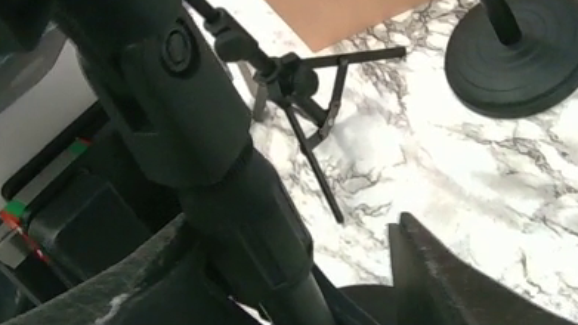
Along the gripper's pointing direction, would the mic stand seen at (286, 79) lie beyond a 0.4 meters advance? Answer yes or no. no
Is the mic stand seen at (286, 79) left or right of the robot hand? left
